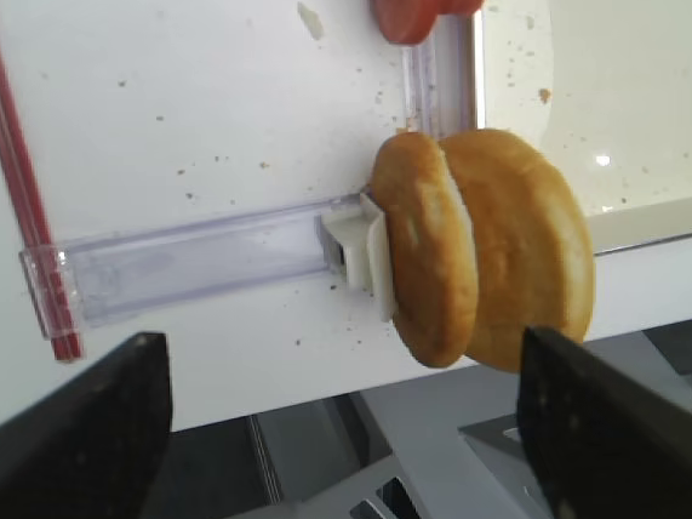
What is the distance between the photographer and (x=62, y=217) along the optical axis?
242mm

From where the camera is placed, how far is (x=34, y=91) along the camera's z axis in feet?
0.74

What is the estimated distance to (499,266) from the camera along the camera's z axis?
0.707ft

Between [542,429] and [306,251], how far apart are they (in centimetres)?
17.4

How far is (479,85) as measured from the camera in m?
0.25

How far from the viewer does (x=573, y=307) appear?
19.5 cm

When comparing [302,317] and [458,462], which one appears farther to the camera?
[458,462]

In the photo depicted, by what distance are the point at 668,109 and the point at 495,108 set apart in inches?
3.44

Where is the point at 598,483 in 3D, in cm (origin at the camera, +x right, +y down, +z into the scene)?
(3.6, 3.2, 8.7)

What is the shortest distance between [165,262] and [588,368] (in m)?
0.20

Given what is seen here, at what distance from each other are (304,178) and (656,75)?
169mm

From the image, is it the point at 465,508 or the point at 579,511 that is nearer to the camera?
the point at 579,511

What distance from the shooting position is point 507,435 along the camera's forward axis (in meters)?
0.51

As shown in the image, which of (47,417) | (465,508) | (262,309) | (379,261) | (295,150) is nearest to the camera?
(47,417)

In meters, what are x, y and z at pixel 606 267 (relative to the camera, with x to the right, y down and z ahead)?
(0.133, 0.004, 0.306)

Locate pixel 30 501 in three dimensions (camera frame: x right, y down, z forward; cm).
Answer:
(-3.5, 2.7, 6.8)

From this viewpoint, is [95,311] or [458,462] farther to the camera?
[458,462]

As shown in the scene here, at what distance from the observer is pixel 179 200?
25.0cm

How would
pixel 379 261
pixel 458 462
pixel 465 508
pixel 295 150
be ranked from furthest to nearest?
pixel 458 462 → pixel 465 508 → pixel 295 150 → pixel 379 261

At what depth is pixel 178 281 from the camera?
0.26m

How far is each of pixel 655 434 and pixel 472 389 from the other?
20.60 inches

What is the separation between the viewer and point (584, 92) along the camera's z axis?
0.27m
